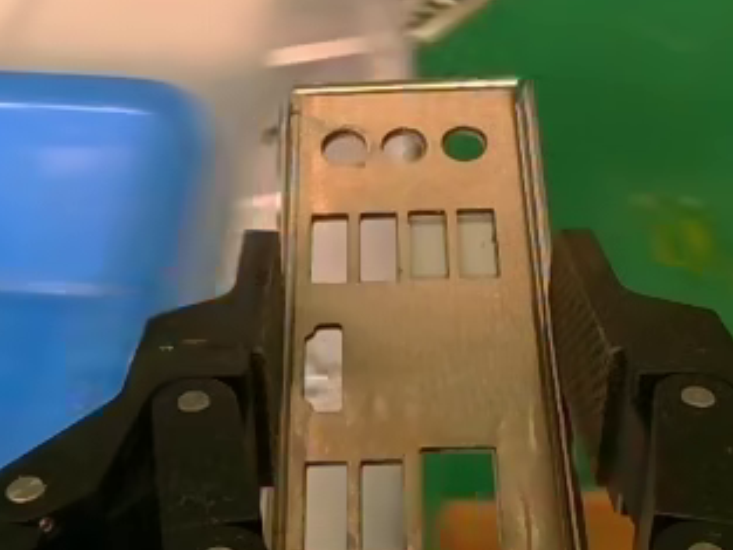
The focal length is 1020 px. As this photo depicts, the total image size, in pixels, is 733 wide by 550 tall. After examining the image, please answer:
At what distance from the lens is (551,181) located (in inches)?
25.83

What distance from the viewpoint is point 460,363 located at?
0.159 meters

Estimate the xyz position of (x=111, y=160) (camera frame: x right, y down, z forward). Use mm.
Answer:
(-60, -27, 238)

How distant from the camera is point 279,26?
355mm

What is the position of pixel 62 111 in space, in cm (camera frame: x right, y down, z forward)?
(-6.9, -3.7, 22.9)

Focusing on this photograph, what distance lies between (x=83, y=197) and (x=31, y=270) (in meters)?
0.036

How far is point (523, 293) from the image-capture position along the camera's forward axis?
6.45 inches

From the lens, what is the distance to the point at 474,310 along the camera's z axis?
164mm

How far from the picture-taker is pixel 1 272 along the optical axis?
0.276m

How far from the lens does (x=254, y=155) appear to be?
12.35 inches

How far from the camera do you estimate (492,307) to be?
16.3 centimetres

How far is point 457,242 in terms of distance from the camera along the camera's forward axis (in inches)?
6.69

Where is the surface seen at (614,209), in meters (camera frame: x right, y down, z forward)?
(0.153, -0.041, 0.631)

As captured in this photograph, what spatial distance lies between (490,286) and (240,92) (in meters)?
0.181
